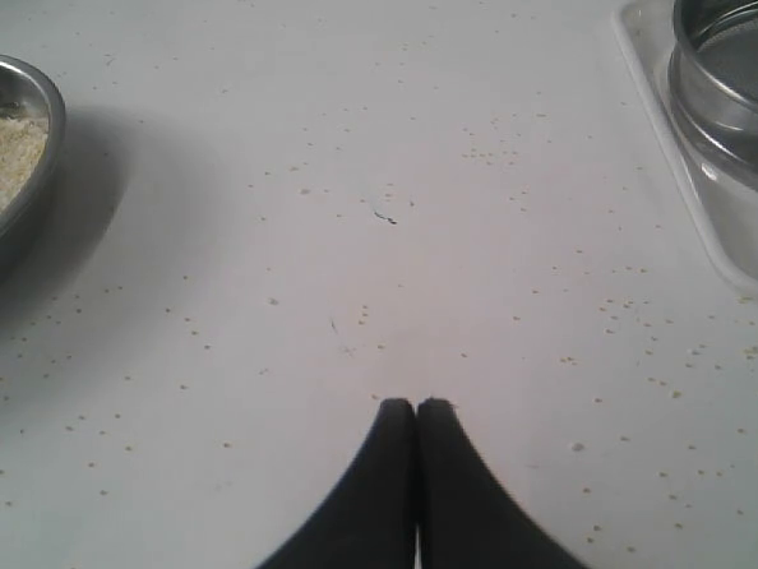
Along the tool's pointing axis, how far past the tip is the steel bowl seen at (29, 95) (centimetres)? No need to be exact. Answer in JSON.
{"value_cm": 28}
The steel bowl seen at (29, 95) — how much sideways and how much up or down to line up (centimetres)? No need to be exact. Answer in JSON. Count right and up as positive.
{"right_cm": -22, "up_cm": 4}
